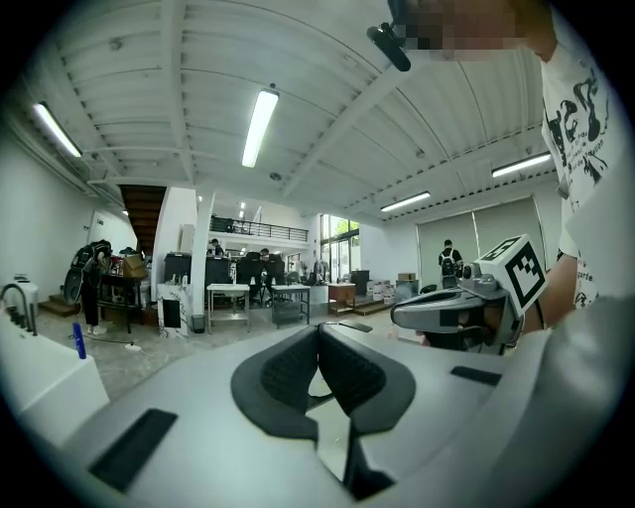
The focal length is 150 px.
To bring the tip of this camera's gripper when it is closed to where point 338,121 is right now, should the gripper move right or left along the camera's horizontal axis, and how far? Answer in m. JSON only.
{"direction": "right", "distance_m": 0.266}

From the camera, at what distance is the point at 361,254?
20.566ft

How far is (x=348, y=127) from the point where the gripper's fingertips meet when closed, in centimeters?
221.3

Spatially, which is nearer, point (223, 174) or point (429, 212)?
point (223, 174)

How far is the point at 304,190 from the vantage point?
358.2cm

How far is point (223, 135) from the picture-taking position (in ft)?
5.610

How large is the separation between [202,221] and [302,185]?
2296 millimetres

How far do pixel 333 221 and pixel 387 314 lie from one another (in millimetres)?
4334

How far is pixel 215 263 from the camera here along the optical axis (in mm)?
2809

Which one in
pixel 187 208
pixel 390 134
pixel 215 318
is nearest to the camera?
pixel 390 134

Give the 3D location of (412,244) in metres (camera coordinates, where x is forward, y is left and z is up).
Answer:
(4.753, -3.309, 0.277)

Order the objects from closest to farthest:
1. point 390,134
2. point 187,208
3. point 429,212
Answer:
point 390,134
point 187,208
point 429,212

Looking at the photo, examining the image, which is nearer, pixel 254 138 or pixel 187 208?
pixel 254 138

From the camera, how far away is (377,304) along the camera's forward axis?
14.453ft

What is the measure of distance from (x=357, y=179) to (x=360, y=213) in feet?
6.640

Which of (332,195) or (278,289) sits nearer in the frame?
(278,289)

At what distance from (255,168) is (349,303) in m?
4.050

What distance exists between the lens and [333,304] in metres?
3.958

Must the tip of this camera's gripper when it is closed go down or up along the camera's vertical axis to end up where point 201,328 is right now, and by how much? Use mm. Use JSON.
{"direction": "down", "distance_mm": 1369}

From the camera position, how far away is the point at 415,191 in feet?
10.967

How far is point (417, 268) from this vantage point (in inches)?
179.67

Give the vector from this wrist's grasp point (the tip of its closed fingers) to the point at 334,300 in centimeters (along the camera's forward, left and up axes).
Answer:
(373.9, -44.4, -121.1)

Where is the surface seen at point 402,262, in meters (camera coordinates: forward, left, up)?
(4.998, -3.052, -0.361)

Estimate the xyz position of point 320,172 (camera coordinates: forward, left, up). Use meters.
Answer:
(2.848, -0.065, 1.644)

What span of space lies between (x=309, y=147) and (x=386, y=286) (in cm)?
453.6

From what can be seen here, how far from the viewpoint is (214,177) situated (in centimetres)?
267.0

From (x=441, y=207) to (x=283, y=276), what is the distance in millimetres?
5141
